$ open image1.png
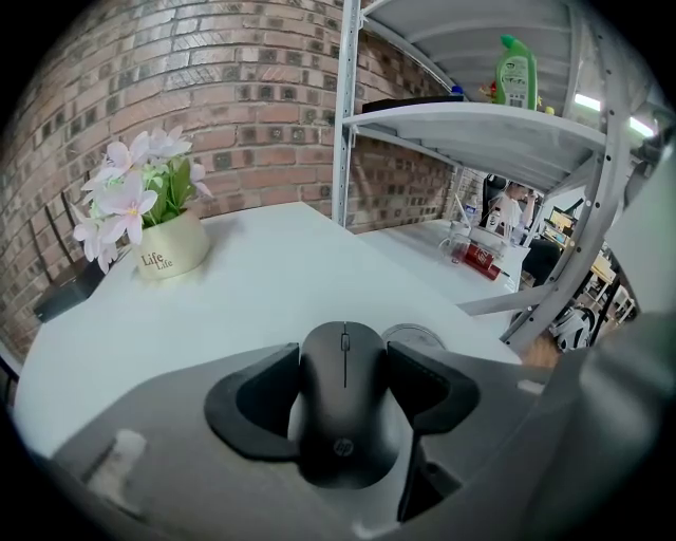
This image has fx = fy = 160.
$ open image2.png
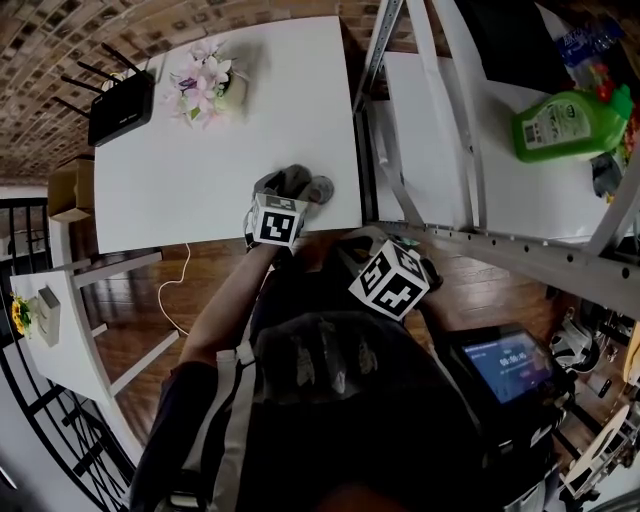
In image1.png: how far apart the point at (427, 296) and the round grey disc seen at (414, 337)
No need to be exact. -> The distance separating the point at (427, 296) and the round grey disc seen at (414, 337) is roughly 6 cm.
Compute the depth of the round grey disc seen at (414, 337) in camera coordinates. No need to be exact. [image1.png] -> The distance between the lens and the round grey disc seen at (414, 337) is 12 cm.
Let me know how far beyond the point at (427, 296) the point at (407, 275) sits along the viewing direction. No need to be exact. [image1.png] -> Along the depth axis, the point at (407, 275) lies beyond the point at (427, 296) by 3 cm.
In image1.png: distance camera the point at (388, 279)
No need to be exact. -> The depth of the point at (388, 279) is 19 cm.
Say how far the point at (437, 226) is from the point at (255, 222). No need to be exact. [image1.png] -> A string stretched from the point at (437, 226) to the point at (255, 222) would measure 94 cm.
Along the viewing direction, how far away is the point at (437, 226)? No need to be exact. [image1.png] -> The distance from the camera to the point at (437, 226) comes out to 85 cm.
